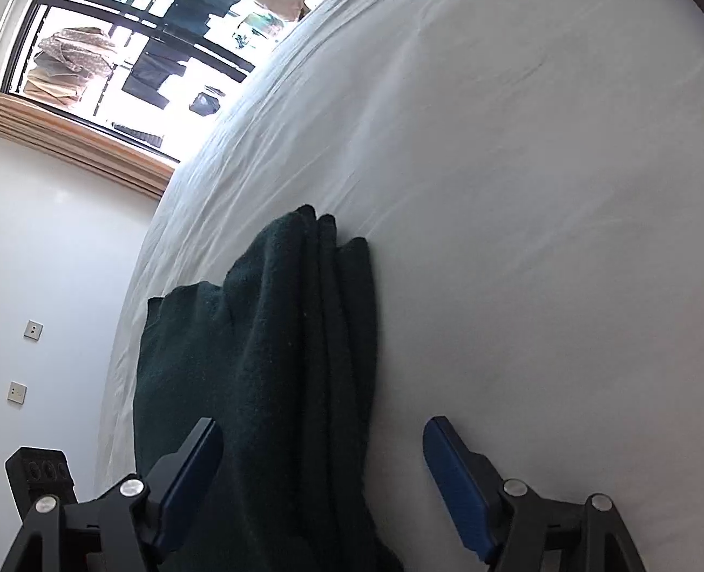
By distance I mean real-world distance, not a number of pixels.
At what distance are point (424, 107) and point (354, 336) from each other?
14.3 centimetres

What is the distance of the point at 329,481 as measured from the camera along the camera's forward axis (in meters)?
0.105

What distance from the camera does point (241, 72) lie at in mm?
1873

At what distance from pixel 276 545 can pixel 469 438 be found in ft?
0.248

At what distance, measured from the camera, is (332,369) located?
0.127m

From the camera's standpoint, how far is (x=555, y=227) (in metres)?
0.101

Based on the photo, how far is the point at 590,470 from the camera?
0.063 m

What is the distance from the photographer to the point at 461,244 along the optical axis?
4.95 inches

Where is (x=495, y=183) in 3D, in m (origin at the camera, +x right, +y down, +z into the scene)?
(0.059, -0.043, 0.125)

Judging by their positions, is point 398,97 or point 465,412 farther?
point 398,97

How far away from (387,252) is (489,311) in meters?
0.060

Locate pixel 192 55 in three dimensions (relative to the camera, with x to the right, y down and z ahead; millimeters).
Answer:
(-1005, -1613, 1669)

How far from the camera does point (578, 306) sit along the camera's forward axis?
86 millimetres

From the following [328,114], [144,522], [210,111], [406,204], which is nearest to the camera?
[144,522]

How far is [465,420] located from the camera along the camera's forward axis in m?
0.096

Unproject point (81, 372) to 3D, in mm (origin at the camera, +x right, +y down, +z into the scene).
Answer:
(-1200, 344, 1088)

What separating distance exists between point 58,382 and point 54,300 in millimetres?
430

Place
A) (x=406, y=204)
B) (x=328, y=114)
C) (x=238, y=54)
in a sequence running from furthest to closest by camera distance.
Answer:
(x=238, y=54)
(x=328, y=114)
(x=406, y=204)

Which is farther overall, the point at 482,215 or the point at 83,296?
the point at 83,296

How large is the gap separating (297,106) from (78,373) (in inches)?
57.97

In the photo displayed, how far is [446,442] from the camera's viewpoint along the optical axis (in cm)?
8.5

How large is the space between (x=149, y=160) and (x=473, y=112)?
2.355 m
